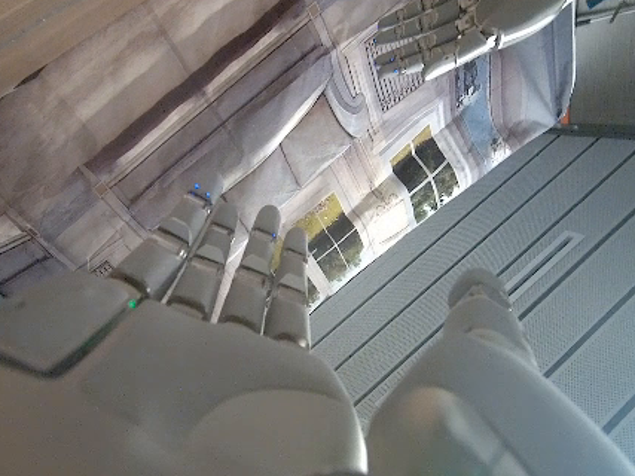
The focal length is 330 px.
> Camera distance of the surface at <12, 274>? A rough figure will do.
0.6 m
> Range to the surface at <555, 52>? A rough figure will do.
1.2 m
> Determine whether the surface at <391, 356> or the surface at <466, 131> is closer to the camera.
The surface at <466, 131>
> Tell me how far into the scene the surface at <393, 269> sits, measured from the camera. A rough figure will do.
2.0 m
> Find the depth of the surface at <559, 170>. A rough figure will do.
2.1 m
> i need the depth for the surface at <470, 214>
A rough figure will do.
2.1 m
